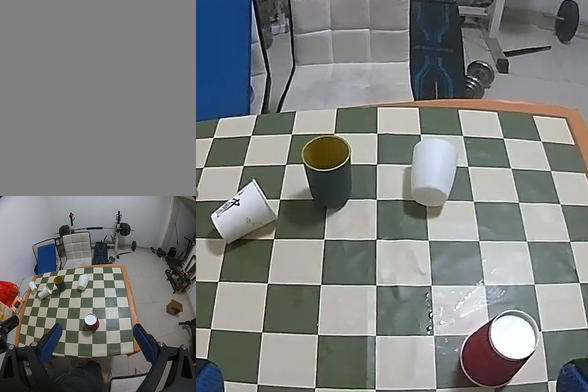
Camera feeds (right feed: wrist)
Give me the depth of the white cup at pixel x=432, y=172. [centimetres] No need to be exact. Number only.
63
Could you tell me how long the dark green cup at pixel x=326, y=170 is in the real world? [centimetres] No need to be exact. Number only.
13
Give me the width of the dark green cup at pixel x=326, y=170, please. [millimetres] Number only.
68
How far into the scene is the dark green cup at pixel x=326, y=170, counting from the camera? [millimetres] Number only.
575
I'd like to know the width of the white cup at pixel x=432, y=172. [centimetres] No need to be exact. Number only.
7
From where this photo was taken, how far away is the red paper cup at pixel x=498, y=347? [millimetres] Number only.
452
